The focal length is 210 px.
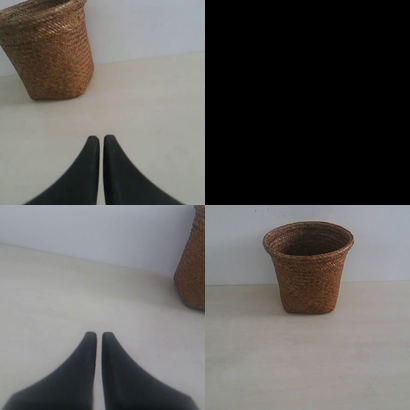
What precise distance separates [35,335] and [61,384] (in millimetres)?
330

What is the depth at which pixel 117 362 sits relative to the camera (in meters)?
0.079

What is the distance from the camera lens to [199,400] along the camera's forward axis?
1.064 ft

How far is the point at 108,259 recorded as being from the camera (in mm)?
677

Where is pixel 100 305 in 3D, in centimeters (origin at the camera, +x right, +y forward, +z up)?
(-0.4, 48.5, 0.5)

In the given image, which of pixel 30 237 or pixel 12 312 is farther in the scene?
pixel 30 237

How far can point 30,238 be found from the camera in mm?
657

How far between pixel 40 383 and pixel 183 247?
65.9cm

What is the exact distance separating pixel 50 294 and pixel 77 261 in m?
0.220

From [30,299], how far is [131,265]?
1.180 feet

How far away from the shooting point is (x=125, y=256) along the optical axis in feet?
2.185

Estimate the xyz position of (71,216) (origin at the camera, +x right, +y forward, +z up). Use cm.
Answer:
(-8.9, 60.5, 26.5)

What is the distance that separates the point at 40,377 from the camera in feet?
1.018

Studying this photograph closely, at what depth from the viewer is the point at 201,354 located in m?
0.408

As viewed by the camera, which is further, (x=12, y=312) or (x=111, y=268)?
(x=111, y=268)

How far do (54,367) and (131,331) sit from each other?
0.172m

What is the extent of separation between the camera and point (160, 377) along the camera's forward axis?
34.6cm

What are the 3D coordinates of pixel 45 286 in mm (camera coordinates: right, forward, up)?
(-138, 510, 50)

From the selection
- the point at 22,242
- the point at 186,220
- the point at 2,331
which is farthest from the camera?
the point at 22,242

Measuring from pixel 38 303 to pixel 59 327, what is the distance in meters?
0.088

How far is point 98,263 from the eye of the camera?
67.3 centimetres

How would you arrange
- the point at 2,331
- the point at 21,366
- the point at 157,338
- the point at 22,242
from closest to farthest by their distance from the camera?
1. the point at 21,366
2. the point at 2,331
3. the point at 157,338
4. the point at 22,242
